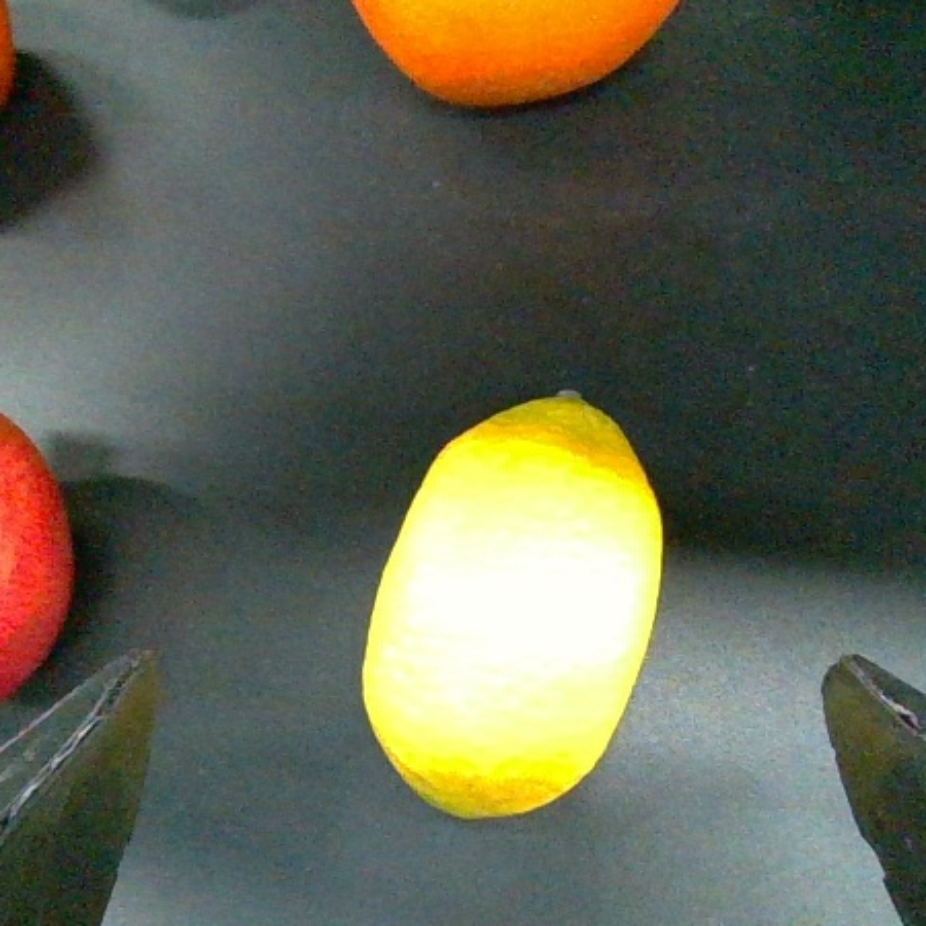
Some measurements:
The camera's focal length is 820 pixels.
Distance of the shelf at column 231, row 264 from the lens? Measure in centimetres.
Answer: 24.0 cm
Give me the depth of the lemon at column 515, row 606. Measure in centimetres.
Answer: 13.4 cm
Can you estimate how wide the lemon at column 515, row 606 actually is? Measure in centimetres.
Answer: 4.9 cm
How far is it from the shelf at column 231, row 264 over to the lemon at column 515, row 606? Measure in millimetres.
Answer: 154 mm
